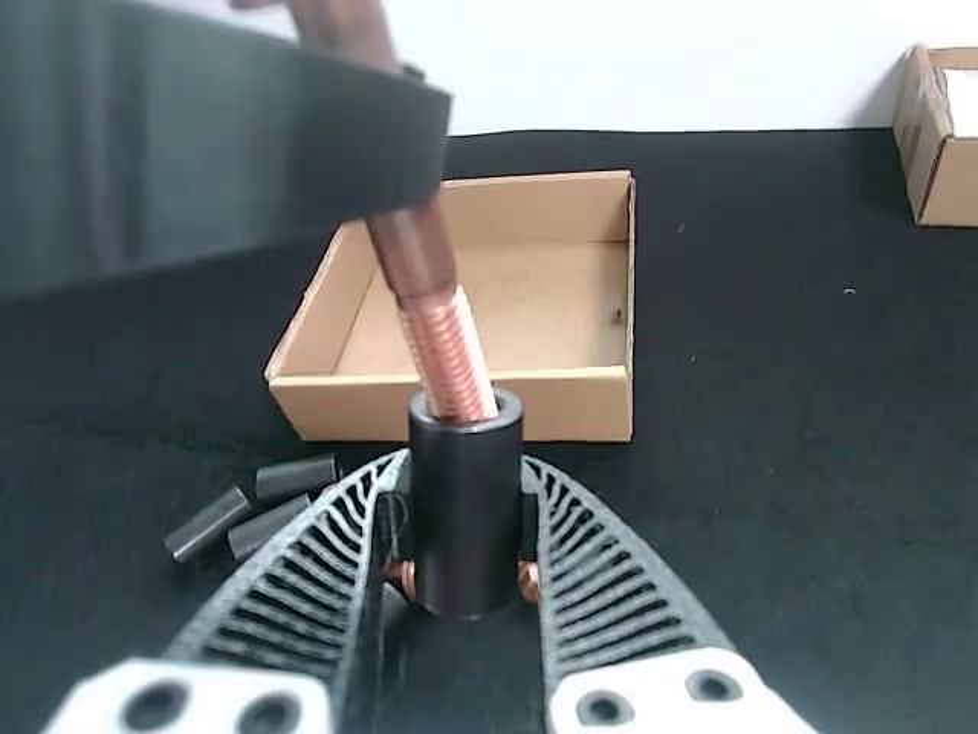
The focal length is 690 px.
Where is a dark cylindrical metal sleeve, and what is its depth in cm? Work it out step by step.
Pixel: (466, 505)
Endpoints: (411, 503), (520, 503)
Apparent span = 520 − 411 = 109 px
True span ≈ 1.9 cm
Distance = focal length × true span ÷ apparent span = 690 × 1.9 ÷ 109 = 12.0 cm
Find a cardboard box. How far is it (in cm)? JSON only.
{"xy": [544, 243], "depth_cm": 42.1}
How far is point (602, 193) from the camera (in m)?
0.392
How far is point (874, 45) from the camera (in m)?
0.422
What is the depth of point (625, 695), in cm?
7.6
